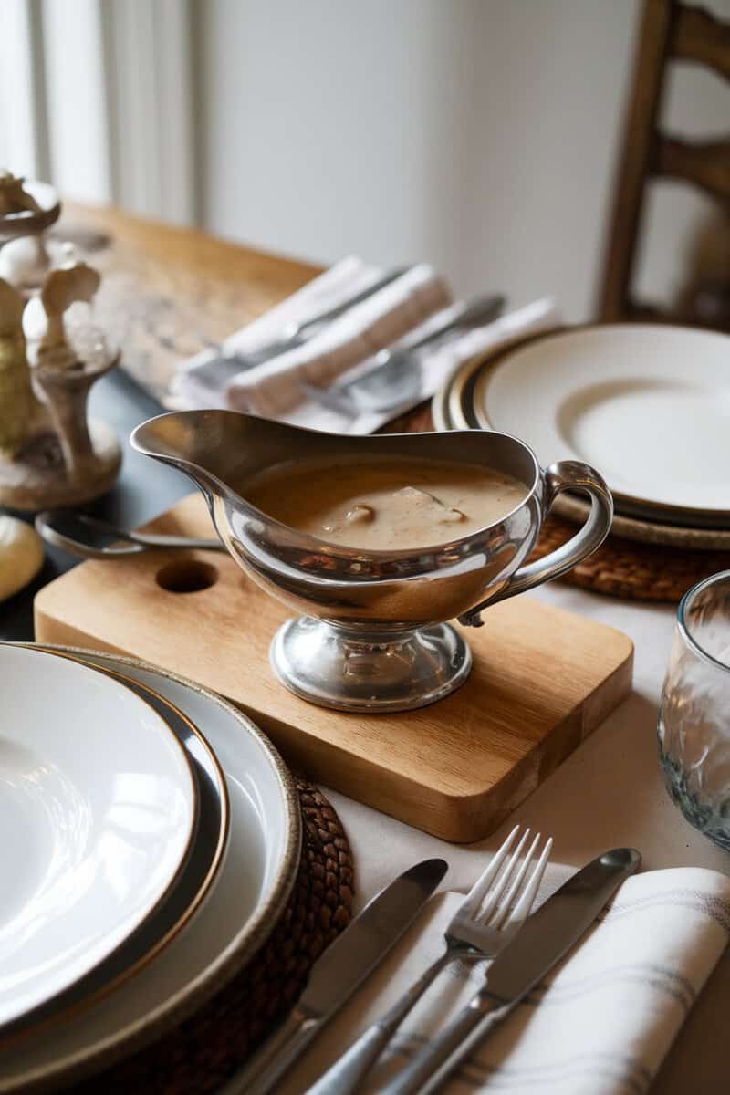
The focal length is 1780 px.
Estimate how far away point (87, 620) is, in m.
0.824
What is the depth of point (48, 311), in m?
0.885
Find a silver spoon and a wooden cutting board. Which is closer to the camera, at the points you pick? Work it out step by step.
Silver spoon: at (105, 537), depth ≈ 90.5 cm
Wooden cutting board: at (338, 748), depth ≈ 74.6 cm
Depths: 74.6 < 90.5
Closer: wooden cutting board
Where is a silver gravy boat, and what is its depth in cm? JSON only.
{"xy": [374, 591], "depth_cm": 72.8}
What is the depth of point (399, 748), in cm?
74.7
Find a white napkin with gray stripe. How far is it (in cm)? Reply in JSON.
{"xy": [349, 346], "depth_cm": 109.7}
